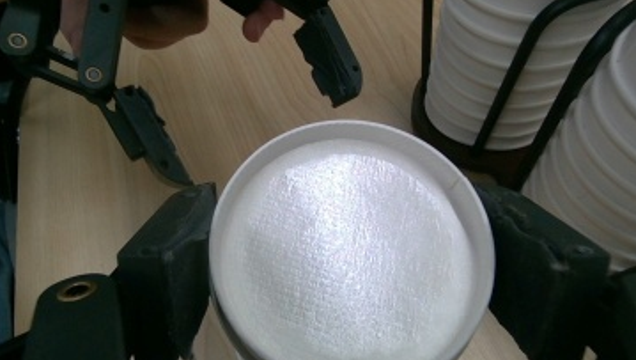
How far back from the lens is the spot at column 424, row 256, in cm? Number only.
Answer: 8.2
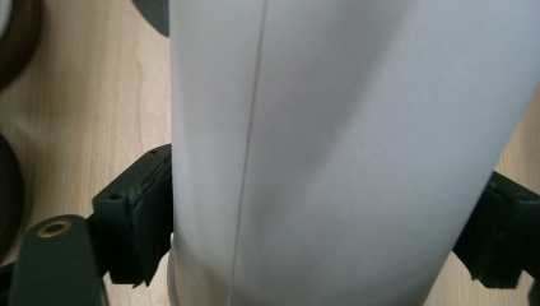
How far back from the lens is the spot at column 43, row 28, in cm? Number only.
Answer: 15.7
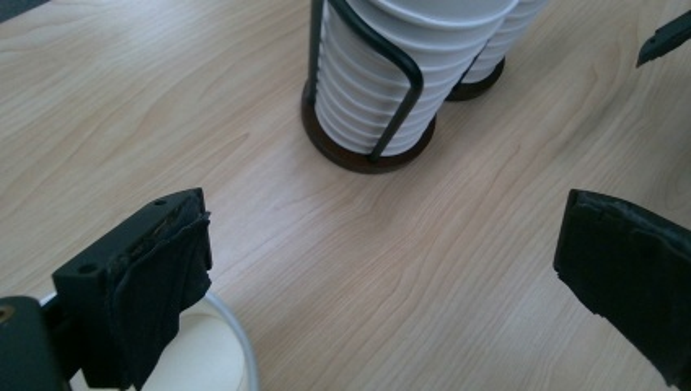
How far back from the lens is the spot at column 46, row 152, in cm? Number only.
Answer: 23.9
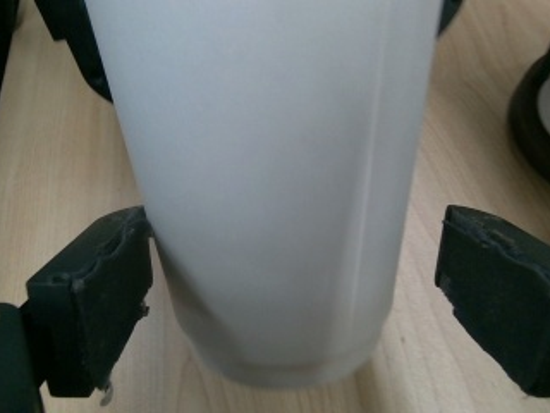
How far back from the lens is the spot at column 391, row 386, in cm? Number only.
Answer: 15.5
